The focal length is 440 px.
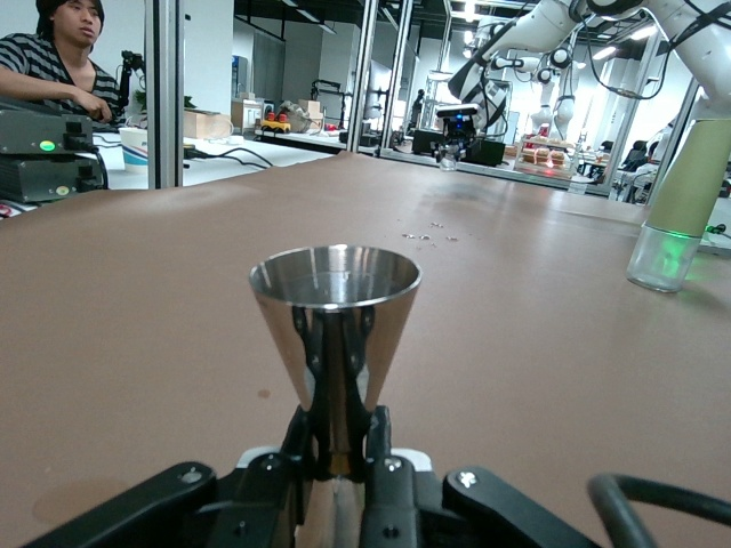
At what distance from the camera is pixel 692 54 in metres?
0.837

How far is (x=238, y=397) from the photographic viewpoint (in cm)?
27.5

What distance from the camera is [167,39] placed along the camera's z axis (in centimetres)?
63.0

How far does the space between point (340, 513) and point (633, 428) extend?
0.849ft

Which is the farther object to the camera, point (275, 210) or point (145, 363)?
point (275, 210)

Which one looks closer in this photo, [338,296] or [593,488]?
[338,296]

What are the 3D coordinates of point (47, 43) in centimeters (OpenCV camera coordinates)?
(-116.4, -85.1, 159.3)

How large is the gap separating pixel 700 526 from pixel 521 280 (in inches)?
14.59

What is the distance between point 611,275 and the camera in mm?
667

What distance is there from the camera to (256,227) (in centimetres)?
63.0

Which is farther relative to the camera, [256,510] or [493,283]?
[493,283]

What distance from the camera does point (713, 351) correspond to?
0.454m

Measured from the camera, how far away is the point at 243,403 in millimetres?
270

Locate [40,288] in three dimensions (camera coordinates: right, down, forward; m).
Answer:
(-0.274, 0.008, 0.365)

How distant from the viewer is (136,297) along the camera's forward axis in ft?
1.234

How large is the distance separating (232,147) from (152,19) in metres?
0.982

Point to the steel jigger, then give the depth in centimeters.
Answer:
(336, 331), 10.4 centimeters

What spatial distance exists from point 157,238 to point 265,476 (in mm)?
472
